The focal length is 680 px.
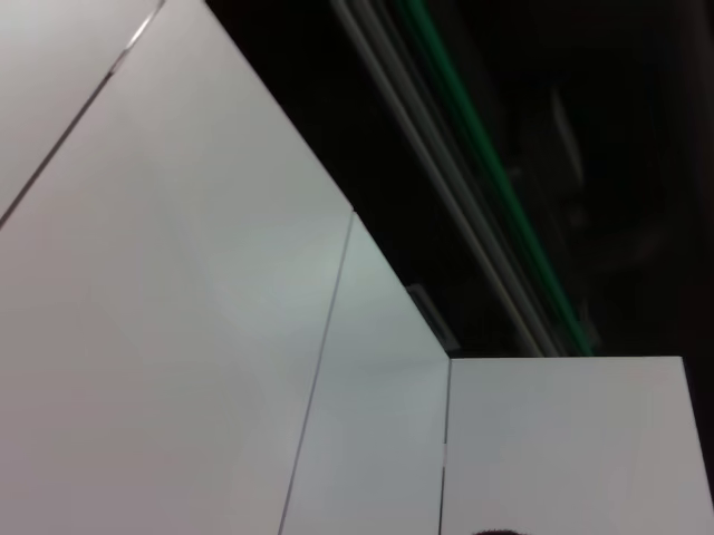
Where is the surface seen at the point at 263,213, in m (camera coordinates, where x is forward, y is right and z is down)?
(0.793, -0.100, -0.067)

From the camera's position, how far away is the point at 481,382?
1.204m

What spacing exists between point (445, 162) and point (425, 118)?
0.559 feet

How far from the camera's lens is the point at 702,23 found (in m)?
2.032

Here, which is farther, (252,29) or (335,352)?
(252,29)

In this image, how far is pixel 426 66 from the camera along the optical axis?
2.017 meters

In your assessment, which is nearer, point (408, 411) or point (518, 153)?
point (408, 411)

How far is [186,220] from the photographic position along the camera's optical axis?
26.21 inches

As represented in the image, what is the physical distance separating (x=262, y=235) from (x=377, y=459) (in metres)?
0.356

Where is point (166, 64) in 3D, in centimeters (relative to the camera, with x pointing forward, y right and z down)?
(68.9, -18.4, -20.8)

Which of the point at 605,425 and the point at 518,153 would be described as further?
the point at 518,153

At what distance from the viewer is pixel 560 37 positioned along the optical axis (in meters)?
2.071

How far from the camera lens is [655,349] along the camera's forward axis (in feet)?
9.717

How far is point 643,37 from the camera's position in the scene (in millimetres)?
2063

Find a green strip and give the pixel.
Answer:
(499, 176)

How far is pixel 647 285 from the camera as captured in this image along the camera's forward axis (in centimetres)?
274.2

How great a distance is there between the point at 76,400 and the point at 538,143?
81.06 inches

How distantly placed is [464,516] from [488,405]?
199 mm
